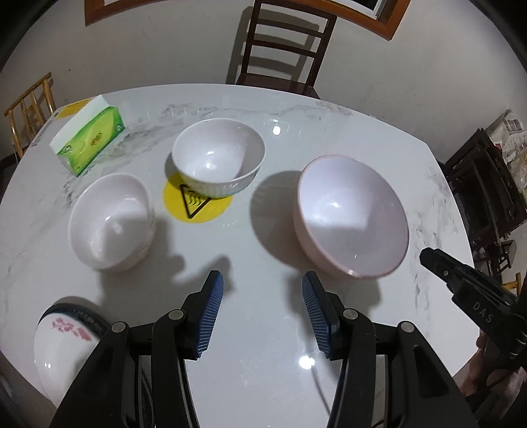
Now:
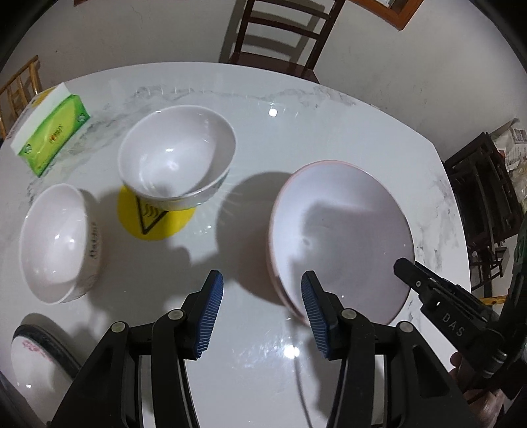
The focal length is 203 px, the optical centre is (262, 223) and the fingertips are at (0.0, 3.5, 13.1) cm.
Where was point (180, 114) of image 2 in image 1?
[218, 124]
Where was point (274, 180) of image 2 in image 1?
[292, 177]
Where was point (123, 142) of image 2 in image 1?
[176, 143]
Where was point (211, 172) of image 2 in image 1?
[243, 169]
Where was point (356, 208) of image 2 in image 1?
[361, 195]
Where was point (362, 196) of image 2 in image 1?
[364, 184]
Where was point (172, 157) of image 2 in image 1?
[211, 159]
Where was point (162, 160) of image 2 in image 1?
[203, 161]
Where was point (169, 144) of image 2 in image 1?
[209, 148]
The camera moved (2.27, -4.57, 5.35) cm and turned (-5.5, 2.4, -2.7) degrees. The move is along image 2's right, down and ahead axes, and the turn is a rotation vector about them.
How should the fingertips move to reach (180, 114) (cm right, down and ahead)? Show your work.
In image 1: (218, 124)
Lens distortion: too large to triangulate
Estimated depth ≈ 18.2 cm
Right of the camera ≈ -8.7 cm
Down from the camera ≈ -11.7 cm
From the fingertips = (right, down, depth) − fingertips = (-8.7, -11.7, 18.2) − (0.0, 3.5, 13.1) = (-8.7, -15.2, 5.1) cm
Would closing now pinch that exact spot? no
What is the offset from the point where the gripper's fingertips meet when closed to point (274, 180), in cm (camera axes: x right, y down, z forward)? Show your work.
In image 1: (292, 177)
Lens distortion: too large to triangulate
Estimated depth ≈ 24.4 cm
Right of the camera = (x − centre x) × depth ÷ focal length = (274 − 262) × 24.4 ÷ 203 = 1.4 cm
Down from the camera = (y − centre y) × depth ÷ focal length = (180 − 223) × 24.4 ÷ 203 = -5.2 cm
From the fingertips = (right, down, depth) − fingertips = (1.4, -5.2, 24.4) − (0.0, 3.5, 13.1) = (1.4, -8.7, 11.3) cm
Would closing now pinch that exact spot? no
